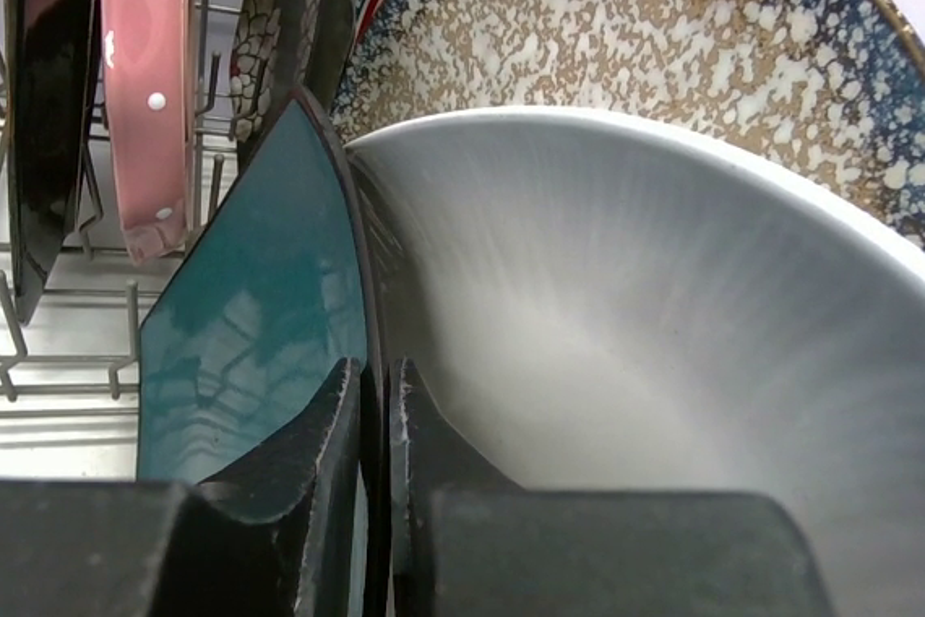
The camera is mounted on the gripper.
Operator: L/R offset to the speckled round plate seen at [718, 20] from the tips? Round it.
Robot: right 8 centimeters
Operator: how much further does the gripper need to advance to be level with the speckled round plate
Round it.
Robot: 7 centimeters
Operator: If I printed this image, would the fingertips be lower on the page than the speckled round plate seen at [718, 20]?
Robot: yes
